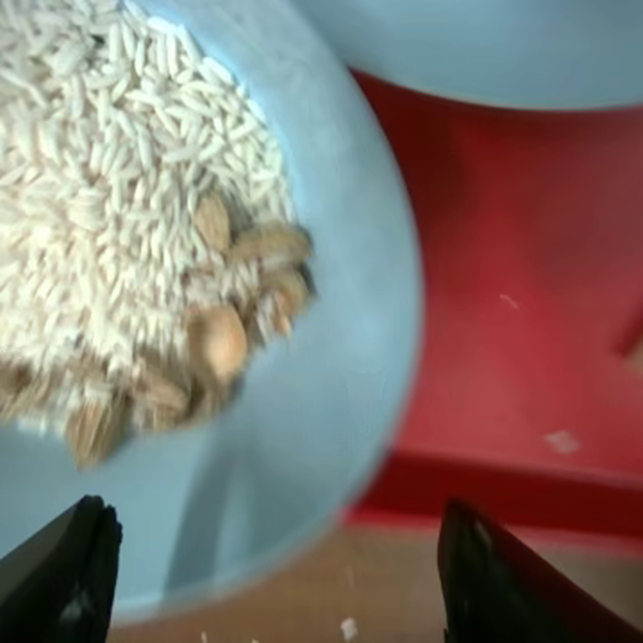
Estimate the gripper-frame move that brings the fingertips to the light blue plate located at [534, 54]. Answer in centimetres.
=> 5.0cm right, 7.0cm up and 5.1cm forward, relative to the hand.
